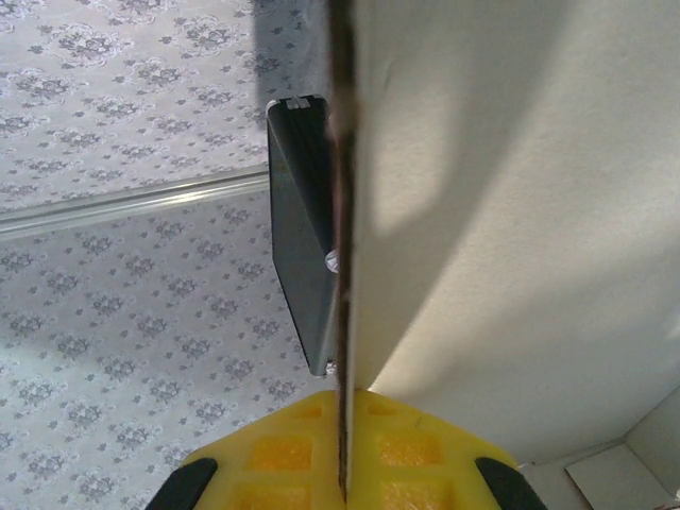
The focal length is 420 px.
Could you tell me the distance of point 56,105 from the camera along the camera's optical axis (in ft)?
1.689

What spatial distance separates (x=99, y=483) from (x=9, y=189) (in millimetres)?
495

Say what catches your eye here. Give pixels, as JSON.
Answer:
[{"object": "box", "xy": [478, 213]}]

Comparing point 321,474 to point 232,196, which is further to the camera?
point 232,196

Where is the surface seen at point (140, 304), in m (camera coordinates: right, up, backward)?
(-0.366, -0.089, -0.753)

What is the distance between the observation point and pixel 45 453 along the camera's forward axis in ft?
2.177

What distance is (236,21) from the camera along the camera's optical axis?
47.3cm

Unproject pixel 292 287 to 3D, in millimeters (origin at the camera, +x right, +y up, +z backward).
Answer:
(-61, -40, -521)

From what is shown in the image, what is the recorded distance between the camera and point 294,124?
393 millimetres

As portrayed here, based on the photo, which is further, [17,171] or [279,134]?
[17,171]

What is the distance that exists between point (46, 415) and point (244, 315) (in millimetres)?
357

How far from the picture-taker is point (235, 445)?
0.068 m

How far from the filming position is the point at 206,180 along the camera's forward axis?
810mm

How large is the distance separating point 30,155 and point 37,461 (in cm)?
48.1

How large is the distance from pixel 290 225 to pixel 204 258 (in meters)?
0.422

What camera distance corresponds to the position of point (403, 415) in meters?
0.077

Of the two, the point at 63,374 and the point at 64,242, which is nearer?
the point at 63,374

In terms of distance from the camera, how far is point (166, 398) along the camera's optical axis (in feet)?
2.361
